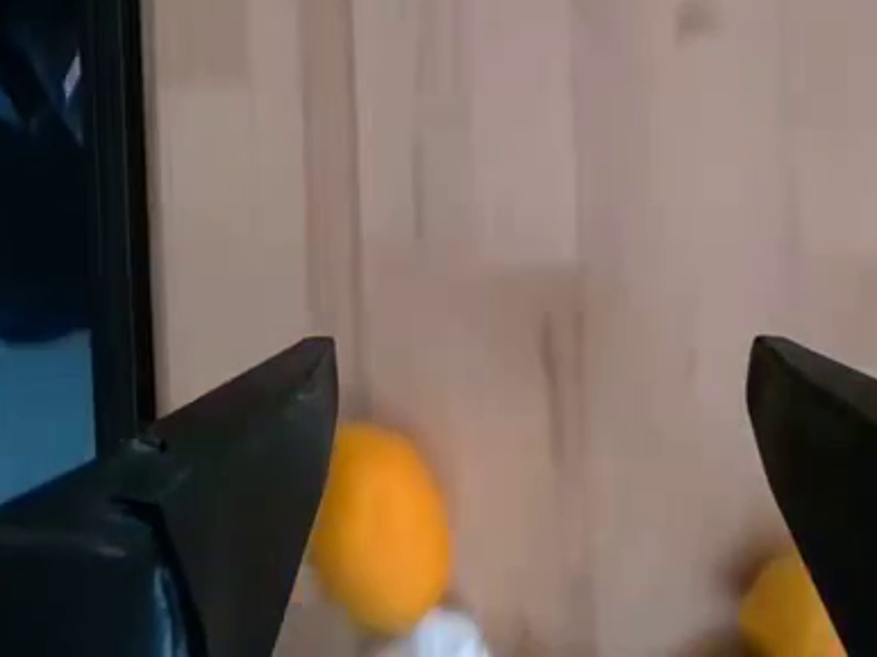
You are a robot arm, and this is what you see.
Q: Which way to the lemon at pixel <380, 530> from the tool tip, left or right?
A: left
Q: How far in front of the end effector tip, along its axis, is the lemon at pixel <380, 530>? No need to be exact.
A: 12 cm
Q: To aim at the lemon at pixel <380, 530>, must I shift up or down in what my camera sees?
A: down
